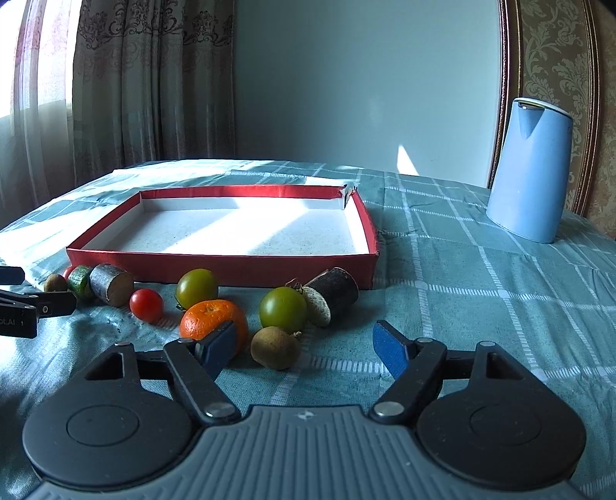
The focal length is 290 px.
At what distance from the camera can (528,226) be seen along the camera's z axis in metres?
0.368

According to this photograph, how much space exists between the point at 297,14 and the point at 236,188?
1171 millimetres

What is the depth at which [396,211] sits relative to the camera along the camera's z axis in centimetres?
42.2

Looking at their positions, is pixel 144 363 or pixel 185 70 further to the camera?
pixel 185 70

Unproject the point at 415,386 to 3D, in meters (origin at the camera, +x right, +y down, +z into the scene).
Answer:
(0.028, 0.033, 0.064)

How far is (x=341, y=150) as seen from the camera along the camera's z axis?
1.185 meters

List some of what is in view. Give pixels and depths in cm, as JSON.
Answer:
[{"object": "small brown fruit", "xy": [275, 347], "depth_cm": 16.2}, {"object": "green chunk", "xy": [80, 282], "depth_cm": 19.9}, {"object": "red tray", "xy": [223, 265], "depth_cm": 23.2}, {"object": "blue kettle", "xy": [529, 169], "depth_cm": 34.1}, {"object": "red cherry tomato", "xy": [146, 305], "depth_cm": 19.2}, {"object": "dark cut cylinder", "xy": [112, 284], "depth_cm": 19.7}]

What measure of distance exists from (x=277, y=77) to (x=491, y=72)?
939 millimetres

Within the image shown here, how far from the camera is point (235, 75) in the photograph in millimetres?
1241

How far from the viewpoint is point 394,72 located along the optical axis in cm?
92.9

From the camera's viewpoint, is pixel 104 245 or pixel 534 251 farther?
pixel 534 251

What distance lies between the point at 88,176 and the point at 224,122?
2.468 feet

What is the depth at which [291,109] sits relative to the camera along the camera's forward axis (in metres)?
1.203

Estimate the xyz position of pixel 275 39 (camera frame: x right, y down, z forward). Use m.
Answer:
(-0.145, -1.031, 1.069)

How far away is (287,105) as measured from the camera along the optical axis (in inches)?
47.42

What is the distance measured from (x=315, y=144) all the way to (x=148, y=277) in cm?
113.8

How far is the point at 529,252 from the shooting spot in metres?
0.325

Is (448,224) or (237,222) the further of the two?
(448,224)
